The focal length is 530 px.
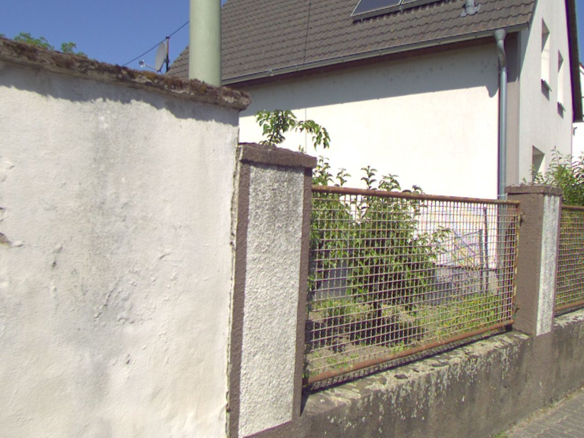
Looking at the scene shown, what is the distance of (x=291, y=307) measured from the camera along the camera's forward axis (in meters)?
9.50

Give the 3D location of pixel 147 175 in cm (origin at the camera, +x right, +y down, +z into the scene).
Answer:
(-48, -14, 172)

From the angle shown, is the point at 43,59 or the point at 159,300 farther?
the point at 159,300

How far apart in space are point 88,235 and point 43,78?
1.40 ft

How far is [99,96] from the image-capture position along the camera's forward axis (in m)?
1.45

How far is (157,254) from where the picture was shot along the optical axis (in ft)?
36.9

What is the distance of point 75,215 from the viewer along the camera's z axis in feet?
5.03

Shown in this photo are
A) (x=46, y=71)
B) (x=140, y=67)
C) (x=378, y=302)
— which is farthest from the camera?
(x=378, y=302)

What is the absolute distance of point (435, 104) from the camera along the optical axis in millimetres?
10135

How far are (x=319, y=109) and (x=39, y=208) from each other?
10389 millimetres

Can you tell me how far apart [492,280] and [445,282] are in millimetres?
5959

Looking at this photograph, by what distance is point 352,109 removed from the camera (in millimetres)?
11025

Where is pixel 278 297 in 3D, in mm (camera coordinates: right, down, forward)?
(-244, 1352, 9433)

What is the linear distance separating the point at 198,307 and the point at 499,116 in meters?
6.27

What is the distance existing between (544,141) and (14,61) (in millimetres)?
11868

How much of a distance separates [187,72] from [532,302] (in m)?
7.92

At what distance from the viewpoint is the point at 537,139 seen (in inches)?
425

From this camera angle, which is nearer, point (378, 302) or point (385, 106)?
point (378, 302)

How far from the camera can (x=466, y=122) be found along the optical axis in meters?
9.86

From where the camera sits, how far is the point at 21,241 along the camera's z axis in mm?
1429

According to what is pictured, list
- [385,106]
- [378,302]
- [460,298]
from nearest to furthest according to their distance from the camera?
[378,302] → [460,298] → [385,106]

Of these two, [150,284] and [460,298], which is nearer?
[460,298]

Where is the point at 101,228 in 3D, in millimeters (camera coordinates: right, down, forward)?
(-570, 27, 1530)
